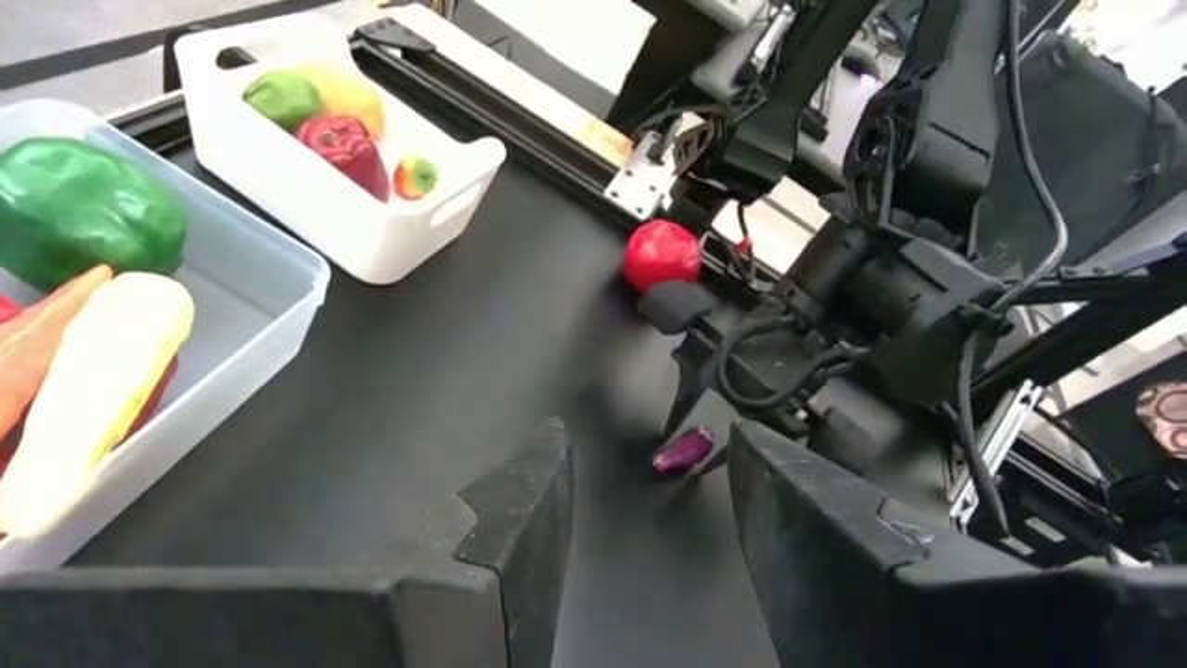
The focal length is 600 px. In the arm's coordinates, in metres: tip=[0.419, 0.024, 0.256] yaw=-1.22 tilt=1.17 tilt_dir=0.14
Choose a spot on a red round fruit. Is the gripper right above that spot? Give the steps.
Red round fruit: at (661, 251)
Where the gripper would land: below the image
Gap right in the image ~ 0.140 m
Gap up in the image ~ 0.360 m
Image right, in the arm's axes = (cos(yaw), sin(yaw)) = (cos(-1.22), sin(-1.22)) = (0.344, -0.939)
Image up, in the arm's axes = (-sin(yaw), cos(yaw)) = (0.939, 0.344)
Move = gap right * image right + gap up * image up = 0.140 * (0.344, -0.939) + 0.360 * (0.939, 0.344) = (0.386, -0.008) m
Target = tip + move = (0.419, 0.024) + (0.386, -0.008) = (0.805, 0.016) m
Distance to move = sqrt(0.386**2 + (-0.008)**2) = 0.386 m
Lined up (within 0.02 m)? 0.386 >= 0.02, so no
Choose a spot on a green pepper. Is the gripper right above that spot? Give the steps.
Green pepper: at (84, 208)
Where the gripper would land: below the image
Gap right in the image ~ -0.209 m
Gap up in the image ~ 0.191 m
Image right, in the arm's axes = (cos(yaw), sin(yaw)) = (cos(-1.22), sin(-1.22)) = (0.344, -0.939)
Image up, in the arm's axes = (-sin(yaw), cos(yaw)) = (0.939, 0.344)
Move = gap right * image right + gap up * image up = -0.209 * (0.344, -0.939) + 0.191 * (0.939, 0.344) = (0.107, 0.262) m
Target = tip + move = (0.419, 0.024) + (0.107, 0.262) = (0.526, 0.286) m
Distance to move = sqrt(0.107**2 + 0.262**2) = 0.283 m
Lined up (within 0.02 m)? 0.283 >= 0.02, so no
